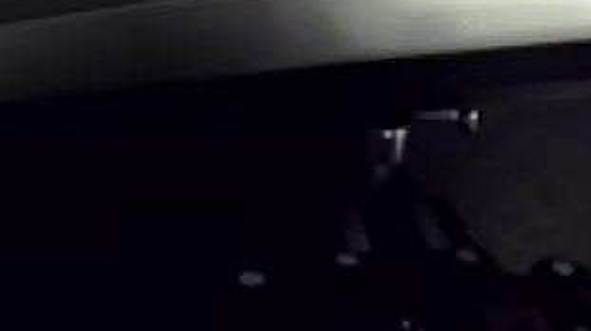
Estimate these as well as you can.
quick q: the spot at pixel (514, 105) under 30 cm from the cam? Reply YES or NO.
YES

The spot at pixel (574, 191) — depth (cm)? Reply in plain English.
19.6 cm, roughly.

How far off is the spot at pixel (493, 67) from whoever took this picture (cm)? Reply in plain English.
The camera is 16.9 cm from the spot at pixel (493, 67).

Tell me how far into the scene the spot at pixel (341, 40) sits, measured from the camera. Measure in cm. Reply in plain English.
It's about 17.1 cm away.

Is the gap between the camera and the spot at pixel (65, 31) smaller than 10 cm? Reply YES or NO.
NO

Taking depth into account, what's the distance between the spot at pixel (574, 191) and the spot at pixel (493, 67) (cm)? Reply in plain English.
Approximately 5.1 cm.

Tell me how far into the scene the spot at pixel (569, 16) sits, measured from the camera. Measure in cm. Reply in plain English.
The camera is 17.1 cm from the spot at pixel (569, 16).

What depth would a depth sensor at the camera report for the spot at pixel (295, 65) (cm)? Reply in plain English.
It's roughly 17.4 cm from the lens.

